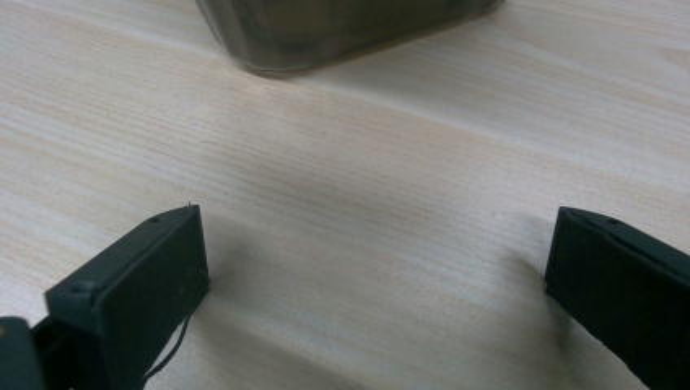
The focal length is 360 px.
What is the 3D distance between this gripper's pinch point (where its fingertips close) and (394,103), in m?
0.042

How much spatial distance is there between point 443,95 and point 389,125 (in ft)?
0.080

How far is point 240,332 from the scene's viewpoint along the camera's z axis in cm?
9.2

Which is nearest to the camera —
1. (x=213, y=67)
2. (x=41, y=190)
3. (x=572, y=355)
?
(x=572, y=355)

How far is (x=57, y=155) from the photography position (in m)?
0.116

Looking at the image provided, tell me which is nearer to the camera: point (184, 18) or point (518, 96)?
point (518, 96)

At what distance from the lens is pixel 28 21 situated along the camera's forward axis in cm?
14.6

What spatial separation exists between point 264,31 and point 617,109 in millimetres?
124

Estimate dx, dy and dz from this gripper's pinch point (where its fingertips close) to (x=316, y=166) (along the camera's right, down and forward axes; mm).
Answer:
(-18, -16, 1)

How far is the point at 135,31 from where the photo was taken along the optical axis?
0.470 feet

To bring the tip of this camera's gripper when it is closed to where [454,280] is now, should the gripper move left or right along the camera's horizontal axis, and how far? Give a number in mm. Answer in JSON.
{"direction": "right", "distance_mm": 22}

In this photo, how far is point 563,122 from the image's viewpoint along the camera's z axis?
0.121 meters

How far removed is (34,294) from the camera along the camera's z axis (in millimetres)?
96

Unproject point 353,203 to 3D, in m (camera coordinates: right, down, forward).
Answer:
(0.003, 0.003, 0.108)

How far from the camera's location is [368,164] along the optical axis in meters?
0.114

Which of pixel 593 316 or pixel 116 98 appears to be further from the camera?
pixel 116 98

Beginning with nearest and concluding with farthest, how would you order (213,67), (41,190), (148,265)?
(148,265)
(41,190)
(213,67)

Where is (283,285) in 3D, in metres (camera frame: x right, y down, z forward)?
(-0.017, 0.025, 0.097)

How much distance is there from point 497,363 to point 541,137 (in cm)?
7.4

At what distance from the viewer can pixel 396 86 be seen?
0.129m

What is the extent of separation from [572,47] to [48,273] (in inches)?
7.65

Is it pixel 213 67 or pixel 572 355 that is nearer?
pixel 572 355

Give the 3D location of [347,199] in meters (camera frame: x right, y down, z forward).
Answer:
(0.001, 0.001, 0.109)

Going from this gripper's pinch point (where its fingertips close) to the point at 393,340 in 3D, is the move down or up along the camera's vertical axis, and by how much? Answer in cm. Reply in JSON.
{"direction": "down", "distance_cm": 3.1}

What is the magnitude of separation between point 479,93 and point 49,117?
0.153 meters

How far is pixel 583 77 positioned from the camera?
0.131 m

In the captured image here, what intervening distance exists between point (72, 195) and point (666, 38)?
224mm
